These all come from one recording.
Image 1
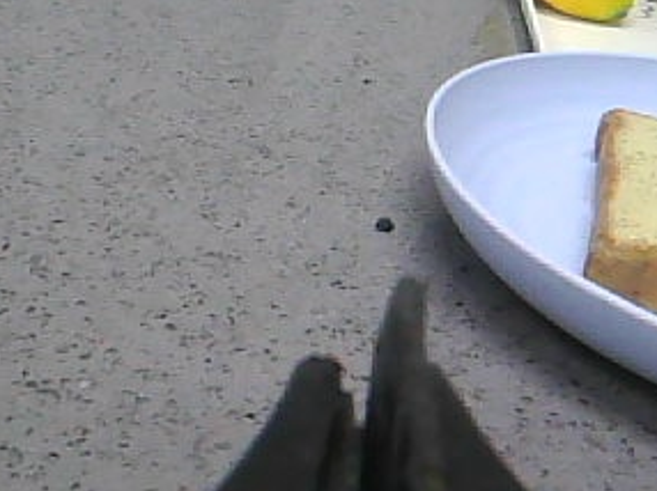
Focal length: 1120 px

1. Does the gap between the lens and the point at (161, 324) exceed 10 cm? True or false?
true
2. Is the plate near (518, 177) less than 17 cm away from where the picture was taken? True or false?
false
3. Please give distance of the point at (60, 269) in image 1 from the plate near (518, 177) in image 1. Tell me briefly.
approx 15.4 cm
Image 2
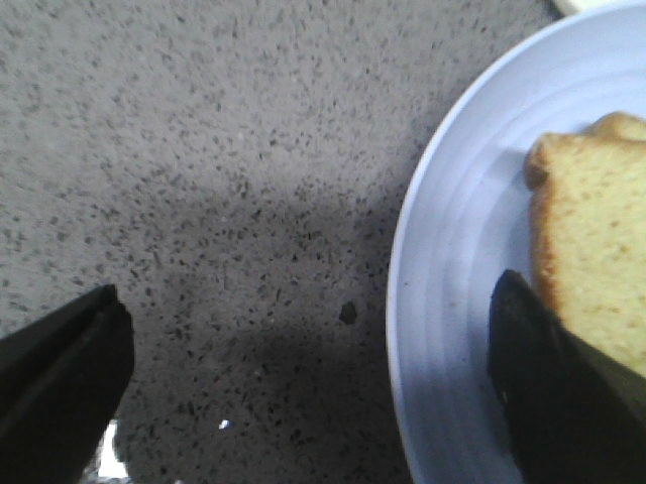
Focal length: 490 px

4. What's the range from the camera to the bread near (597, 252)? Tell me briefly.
It's roughly 13.7 cm from the lens.
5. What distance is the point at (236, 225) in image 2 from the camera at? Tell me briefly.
I'd say 16.6 cm.
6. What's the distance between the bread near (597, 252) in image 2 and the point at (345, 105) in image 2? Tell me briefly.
They're about 9.5 cm apart.
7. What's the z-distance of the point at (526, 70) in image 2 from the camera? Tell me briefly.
Somewhere near 15.8 cm.
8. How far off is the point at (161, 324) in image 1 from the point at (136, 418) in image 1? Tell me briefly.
roughly 3.7 cm
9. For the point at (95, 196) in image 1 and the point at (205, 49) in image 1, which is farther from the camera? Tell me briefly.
It would be the point at (205, 49) in image 1.
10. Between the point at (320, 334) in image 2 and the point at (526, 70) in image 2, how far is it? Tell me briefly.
Just about 10.6 cm.
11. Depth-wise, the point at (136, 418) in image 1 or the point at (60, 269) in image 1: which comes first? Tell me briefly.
The point at (136, 418) in image 1 is closer.
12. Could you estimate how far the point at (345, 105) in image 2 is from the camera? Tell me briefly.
It's roughly 18.0 cm from the lens.
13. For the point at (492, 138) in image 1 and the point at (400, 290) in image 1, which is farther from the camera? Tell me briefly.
My answer is the point at (492, 138) in image 1.
